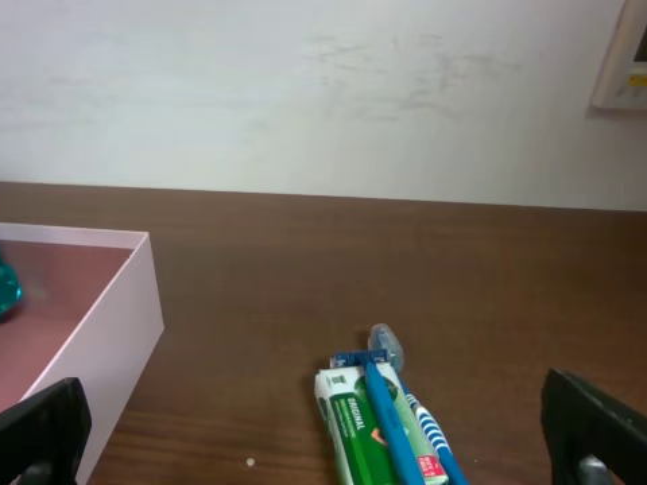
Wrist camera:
Depth comparison of the surface at (112, 359) and the surface at (245, 275): the farther is the surface at (245, 275).
The depth of the surface at (407, 384) is 33.1 centimetres.
The distance from the camera to the surface at (24, 104) is 56.3 centimetres.
